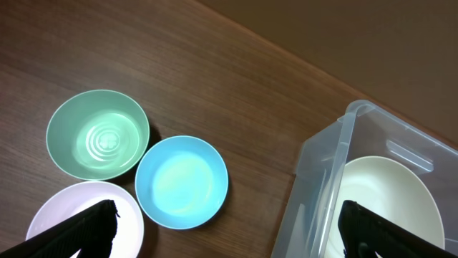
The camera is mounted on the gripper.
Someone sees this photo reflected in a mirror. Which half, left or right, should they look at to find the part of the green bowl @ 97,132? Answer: right
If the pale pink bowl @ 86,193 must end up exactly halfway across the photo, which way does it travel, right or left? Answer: right
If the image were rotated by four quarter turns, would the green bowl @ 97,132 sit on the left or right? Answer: left
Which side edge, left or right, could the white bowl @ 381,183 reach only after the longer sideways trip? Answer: left
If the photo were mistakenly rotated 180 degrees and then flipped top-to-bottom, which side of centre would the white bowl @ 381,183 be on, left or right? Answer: left
